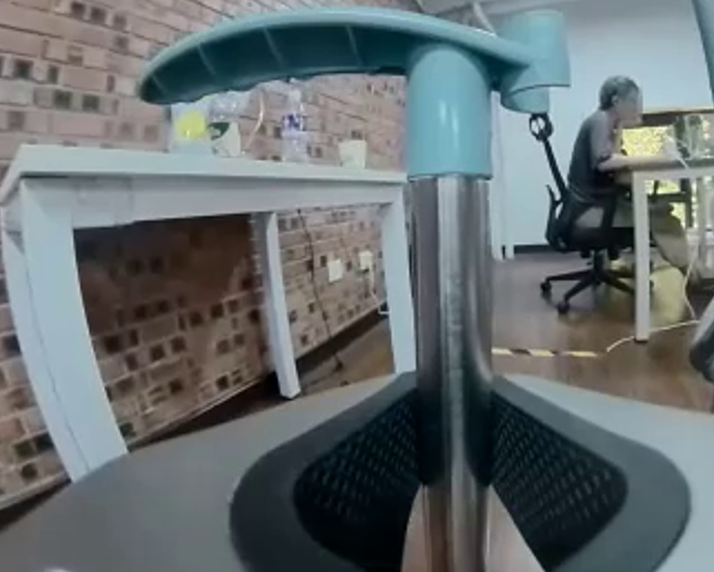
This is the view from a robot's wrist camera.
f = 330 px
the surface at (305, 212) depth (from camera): 4.8 ft.
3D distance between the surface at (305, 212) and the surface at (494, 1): 9.1 ft.
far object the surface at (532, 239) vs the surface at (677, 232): The surface at (532, 239).
